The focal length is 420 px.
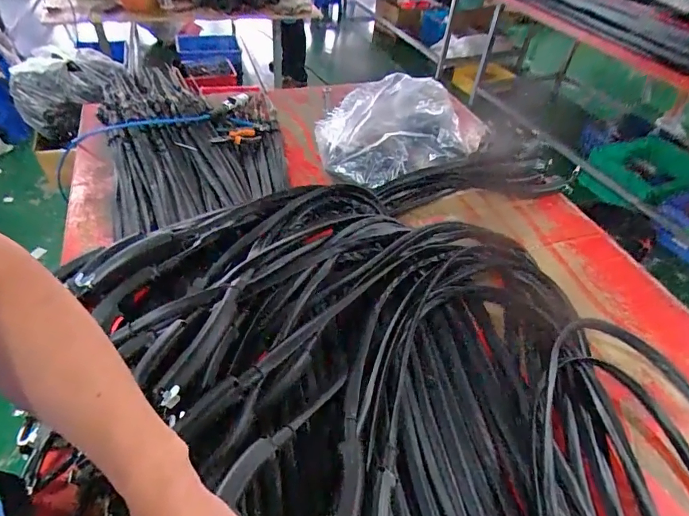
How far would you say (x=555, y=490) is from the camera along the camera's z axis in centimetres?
59.5

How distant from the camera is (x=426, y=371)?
0.70 meters

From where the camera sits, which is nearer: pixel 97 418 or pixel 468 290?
pixel 97 418

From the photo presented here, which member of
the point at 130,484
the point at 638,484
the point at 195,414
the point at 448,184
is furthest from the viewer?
the point at 448,184

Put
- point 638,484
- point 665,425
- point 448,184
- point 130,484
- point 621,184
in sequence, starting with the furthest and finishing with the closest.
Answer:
point 621,184
point 448,184
point 665,425
point 638,484
point 130,484

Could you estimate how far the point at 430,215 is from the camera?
3.513 ft

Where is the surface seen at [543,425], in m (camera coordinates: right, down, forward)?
(0.304, 0.256, 0.646)

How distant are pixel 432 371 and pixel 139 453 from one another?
466mm

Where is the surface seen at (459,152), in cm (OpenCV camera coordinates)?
(31.8, -29.3, 116.9)

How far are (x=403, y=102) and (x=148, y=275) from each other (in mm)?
848

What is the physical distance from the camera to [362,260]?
0.81 m

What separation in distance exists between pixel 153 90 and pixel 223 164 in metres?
0.38

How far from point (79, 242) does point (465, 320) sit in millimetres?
835

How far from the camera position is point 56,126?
4.626 ft

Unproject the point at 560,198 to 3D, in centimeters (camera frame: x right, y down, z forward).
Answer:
(59.7, -16.6, 117.2)

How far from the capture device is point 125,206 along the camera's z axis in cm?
100.4

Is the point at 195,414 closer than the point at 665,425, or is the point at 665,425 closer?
the point at 195,414

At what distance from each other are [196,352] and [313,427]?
194 millimetres

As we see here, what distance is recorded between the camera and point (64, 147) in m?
1.42

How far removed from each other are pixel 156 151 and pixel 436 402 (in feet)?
2.95

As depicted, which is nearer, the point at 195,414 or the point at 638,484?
the point at 195,414

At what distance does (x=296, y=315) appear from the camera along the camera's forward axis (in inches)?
27.74

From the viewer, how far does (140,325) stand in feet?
2.06
